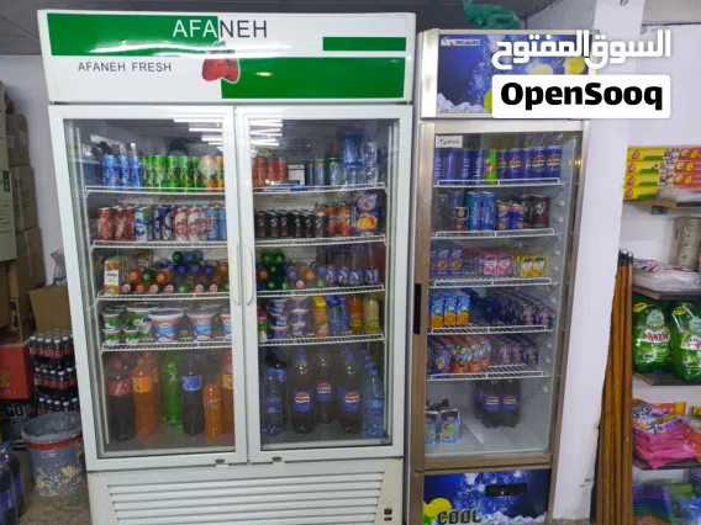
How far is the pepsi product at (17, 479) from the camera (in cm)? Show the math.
Edge pixels: (5, 442), (23, 513)
Real size: about 33.6 cm
Size in the image = sqrt((23 - 5)^2 + (513 - 442)^2) = 73 px
Focal length: about 530 px
Distance from the camera = focal length * real size / size in the image = 530 * 33.6 / 73 = 243.9 cm
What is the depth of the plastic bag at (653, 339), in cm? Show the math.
Edge pixels: (651, 299), (651, 373)
Real size: about 30.2 cm
Size in the image = 373 - 299 = 74 px
Distance from the camera = focal length * real size / size in the image = 530 * 30.2 / 74 = 216.3 cm
